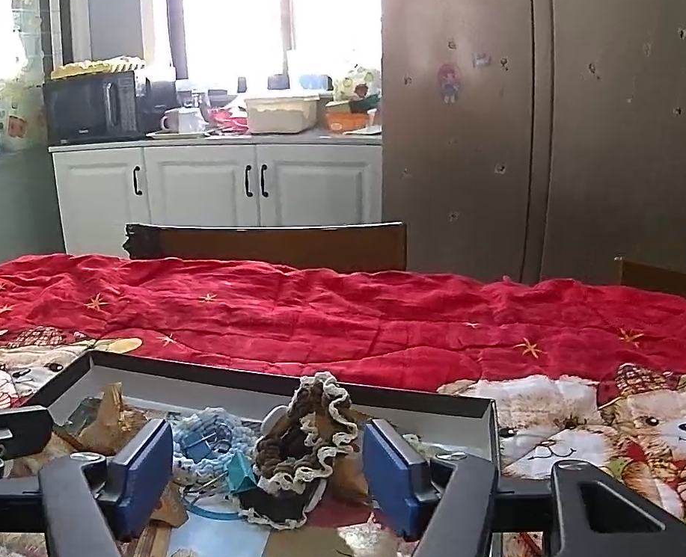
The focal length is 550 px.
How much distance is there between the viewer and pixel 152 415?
0.39 m

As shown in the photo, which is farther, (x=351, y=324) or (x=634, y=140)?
(x=634, y=140)

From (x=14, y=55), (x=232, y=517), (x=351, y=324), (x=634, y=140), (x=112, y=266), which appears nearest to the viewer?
(x=232, y=517)

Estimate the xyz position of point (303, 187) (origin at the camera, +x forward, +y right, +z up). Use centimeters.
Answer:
(187.1, -13.1, 30.9)

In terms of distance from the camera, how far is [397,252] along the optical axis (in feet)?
2.72

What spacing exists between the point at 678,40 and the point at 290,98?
4.346 ft

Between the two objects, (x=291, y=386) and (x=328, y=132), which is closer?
(x=291, y=386)

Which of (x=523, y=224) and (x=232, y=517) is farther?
(x=523, y=224)

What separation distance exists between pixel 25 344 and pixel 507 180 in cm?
120.9

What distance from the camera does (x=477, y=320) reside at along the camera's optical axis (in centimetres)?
56.6

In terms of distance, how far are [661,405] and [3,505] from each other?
469 mm

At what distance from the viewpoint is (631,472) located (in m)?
0.34

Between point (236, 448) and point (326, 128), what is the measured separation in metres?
1.77

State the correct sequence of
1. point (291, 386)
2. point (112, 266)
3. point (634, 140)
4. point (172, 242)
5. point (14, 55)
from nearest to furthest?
point (291, 386)
point (112, 266)
point (172, 242)
point (634, 140)
point (14, 55)

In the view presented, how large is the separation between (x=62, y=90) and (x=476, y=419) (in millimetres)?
2169

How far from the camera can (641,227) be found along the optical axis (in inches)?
53.18

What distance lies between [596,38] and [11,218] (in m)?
2.18

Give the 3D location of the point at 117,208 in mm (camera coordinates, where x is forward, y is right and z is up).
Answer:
(2034, -867, 280)

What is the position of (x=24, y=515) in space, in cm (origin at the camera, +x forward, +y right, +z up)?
(7.4, -5.1, -3.9)

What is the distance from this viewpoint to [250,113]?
1930 mm

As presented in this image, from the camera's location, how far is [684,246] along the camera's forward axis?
4.403ft

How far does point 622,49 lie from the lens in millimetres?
1217

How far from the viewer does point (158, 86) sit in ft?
6.65
